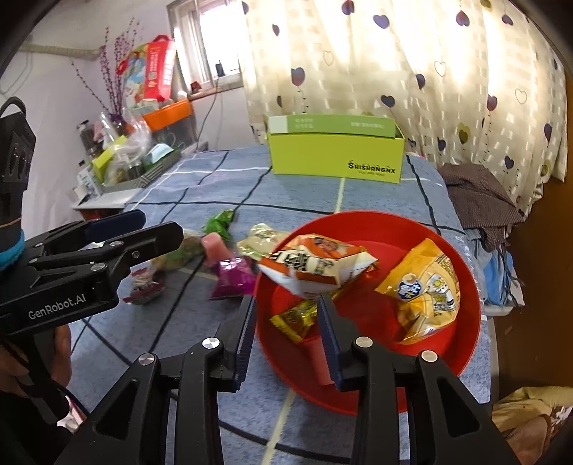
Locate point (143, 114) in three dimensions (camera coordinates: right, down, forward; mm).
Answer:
(-533, -483, 592)

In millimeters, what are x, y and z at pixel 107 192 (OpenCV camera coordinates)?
(-719, -203, 655)

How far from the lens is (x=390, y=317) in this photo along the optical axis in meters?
0.198

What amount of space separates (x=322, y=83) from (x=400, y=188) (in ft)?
1.352

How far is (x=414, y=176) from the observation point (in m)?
0.395

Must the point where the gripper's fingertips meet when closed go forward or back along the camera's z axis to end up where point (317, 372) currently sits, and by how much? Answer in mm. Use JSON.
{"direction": "forward", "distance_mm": 36}

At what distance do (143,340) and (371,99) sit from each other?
2.618ft

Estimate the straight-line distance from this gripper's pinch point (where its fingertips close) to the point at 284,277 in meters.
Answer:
0.048

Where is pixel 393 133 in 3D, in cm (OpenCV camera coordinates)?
(19.1, -19.5, 32.3)

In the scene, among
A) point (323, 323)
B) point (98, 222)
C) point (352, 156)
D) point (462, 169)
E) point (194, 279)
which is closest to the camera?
point (323, 323)

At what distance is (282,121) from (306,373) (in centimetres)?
41.0

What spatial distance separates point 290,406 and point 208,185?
448 millimetres

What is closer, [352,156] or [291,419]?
[291,419]

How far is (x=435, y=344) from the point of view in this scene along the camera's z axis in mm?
164

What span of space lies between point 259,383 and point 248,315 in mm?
126

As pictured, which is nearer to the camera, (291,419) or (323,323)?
(323,323)

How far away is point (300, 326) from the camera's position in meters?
0.192

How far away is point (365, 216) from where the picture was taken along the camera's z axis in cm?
25.2

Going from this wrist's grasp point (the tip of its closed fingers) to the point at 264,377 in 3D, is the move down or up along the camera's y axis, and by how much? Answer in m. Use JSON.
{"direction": "down", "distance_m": 0.091}

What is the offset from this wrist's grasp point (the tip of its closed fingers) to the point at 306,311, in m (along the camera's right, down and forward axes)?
(0.017, 0.026, 0.066)

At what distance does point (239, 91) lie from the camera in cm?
69.1

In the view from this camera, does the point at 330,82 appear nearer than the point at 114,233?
No

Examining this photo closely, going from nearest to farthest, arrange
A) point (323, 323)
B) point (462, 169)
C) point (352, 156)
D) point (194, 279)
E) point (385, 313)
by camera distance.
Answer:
1. point (323, 323)
2. point (385, 313)
3. point (194, 279)
4. point (352, 156)
5. point (462, 169)

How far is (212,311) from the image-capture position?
9.49 inches

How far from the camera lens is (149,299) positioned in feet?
0.826

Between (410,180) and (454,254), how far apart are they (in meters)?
0.265

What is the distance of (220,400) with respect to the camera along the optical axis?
0.164 m
